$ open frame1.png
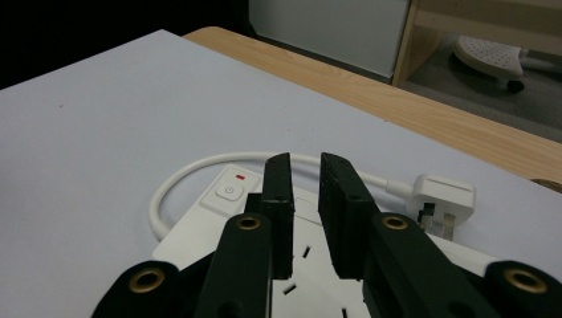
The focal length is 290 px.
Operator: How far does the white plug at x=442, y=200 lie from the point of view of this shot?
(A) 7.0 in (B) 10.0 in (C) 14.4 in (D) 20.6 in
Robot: A
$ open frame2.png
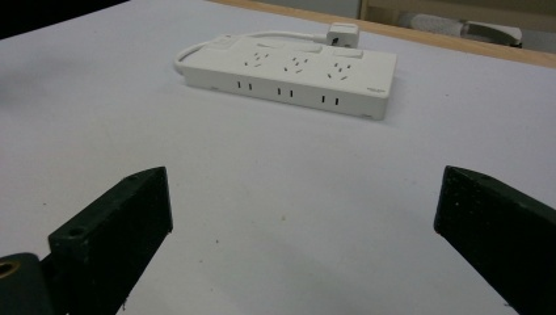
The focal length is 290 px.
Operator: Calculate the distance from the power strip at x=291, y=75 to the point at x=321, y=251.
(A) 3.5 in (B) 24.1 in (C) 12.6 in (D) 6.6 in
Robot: D
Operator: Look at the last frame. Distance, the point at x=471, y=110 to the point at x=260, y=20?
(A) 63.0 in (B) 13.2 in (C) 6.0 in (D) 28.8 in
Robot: B
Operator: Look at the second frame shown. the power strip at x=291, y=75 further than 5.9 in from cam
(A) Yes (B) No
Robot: A
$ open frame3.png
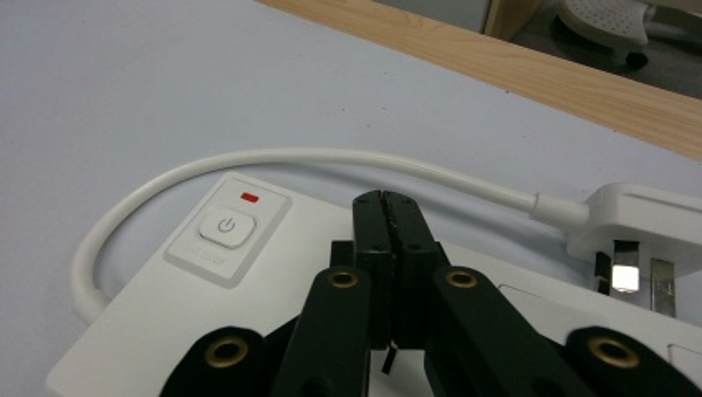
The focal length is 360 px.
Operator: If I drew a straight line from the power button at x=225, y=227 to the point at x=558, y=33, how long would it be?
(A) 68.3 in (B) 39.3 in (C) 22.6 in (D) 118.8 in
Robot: A
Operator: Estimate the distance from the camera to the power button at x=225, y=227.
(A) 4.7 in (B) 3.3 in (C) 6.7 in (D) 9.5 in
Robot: A
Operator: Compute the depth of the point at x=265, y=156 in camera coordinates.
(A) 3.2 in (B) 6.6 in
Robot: B
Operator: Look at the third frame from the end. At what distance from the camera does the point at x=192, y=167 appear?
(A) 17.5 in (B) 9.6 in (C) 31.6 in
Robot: B
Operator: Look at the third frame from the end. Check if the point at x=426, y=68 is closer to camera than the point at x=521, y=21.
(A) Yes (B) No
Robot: B
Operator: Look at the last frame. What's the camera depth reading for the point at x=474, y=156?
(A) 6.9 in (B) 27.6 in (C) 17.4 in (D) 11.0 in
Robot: A
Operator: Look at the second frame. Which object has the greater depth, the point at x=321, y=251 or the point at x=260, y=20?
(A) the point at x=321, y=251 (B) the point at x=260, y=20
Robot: B
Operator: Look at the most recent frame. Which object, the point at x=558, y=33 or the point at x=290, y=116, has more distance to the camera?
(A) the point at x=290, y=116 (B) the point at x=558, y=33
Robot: B
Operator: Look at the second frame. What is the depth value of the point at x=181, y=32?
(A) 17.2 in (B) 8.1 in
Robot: A
